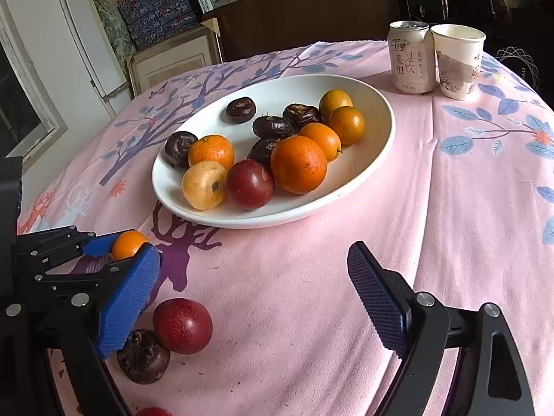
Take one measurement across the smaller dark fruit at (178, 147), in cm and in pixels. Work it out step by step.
True size: about 4.2 cm
Edge pixels: (173, 166), (184, 131)
Apparent size = sqrt((184 - 173)^2 + (166 - 131)^2) = 37 px
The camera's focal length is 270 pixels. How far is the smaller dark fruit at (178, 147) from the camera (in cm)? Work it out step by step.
Depth = focal length * true size / apparent size = 270 * 4.2 / 37 = 30.6 cm
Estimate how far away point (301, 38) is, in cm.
103.9
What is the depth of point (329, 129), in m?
0.222
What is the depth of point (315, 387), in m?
0.108
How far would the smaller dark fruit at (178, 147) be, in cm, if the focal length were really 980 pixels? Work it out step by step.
Depth = focal length * true size / apparent size = 980 * 4.2 / 37 = 111.2 cm
